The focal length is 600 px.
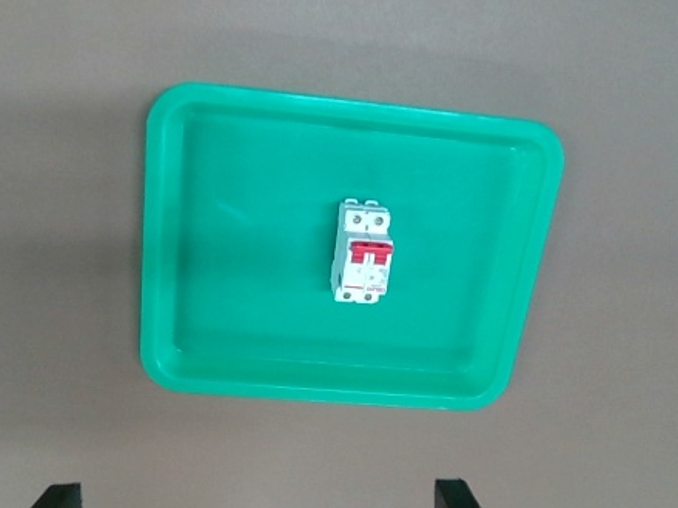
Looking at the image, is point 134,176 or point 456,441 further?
point 456,441

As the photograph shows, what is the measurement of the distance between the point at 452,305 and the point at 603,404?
0.644 ft

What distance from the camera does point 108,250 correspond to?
1.633 ft

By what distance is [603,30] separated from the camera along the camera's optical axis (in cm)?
49.2

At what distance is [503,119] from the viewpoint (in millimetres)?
481

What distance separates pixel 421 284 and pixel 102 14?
342 mm

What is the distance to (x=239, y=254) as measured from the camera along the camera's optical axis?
514 millimetres

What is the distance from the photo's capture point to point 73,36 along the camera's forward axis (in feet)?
1.46

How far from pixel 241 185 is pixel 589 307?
34.0cm

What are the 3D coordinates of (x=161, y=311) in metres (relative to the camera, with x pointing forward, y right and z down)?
(0.505, -0.154, 0.050)

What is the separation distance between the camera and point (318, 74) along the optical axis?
476 mm

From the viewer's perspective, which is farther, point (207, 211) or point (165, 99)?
point (207, 211)

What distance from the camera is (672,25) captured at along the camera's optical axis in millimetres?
497

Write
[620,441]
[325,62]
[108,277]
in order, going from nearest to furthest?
[325,62], [108,277], [620,441]

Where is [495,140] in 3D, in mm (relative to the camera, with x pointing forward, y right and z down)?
(499, 127, -92)

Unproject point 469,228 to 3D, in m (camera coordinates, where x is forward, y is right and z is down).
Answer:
(0.532, 0.113, -0.022)

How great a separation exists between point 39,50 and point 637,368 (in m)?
0.60

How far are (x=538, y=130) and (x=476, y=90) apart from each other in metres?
0.06

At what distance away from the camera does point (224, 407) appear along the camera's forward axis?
556 mm

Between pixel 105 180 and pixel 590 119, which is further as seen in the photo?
pixel 590 119

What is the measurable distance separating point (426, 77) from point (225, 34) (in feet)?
0.53

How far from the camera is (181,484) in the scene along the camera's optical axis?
1.896ft

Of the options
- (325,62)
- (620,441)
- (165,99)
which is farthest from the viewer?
(620,441)
